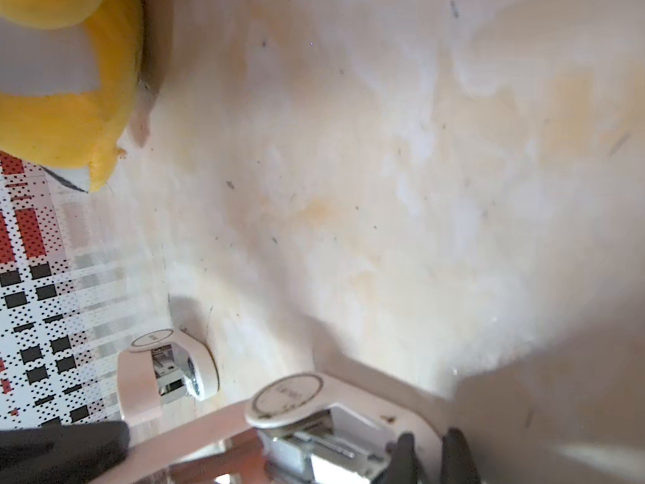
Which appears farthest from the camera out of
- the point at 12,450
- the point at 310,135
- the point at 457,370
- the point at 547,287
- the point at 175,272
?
the point at 175,272

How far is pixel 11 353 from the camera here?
0.75 m

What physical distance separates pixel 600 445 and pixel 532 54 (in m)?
0.06

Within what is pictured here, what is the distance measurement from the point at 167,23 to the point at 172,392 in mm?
163

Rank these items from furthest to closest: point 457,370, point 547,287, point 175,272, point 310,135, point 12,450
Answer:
point 175,272, point 12,450, point 310,135, point 457,370, point 547,287

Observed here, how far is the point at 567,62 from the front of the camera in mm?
55

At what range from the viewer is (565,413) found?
6.9 cm

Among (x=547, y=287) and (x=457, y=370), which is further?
(x=457, y=370)

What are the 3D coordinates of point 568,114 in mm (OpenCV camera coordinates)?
(37, -18, 56)

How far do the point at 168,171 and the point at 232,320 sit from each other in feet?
0.27

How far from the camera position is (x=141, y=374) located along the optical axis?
232mm

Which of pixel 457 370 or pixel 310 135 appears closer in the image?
pixel 457 370

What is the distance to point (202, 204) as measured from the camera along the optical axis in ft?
0.66

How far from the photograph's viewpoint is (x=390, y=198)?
0.10 m

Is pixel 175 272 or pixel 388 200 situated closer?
pixel 388 200

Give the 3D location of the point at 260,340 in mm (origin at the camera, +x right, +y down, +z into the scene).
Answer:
(-22, 36, 179)

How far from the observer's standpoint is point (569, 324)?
65 mm

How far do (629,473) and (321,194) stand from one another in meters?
0.09

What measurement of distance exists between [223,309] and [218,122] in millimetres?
82

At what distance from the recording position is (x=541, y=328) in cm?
7.0

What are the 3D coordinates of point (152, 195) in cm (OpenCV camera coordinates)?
(-9.2, -2.6, 26.6)

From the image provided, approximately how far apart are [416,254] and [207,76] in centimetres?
11.4

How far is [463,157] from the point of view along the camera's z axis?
0.07 m
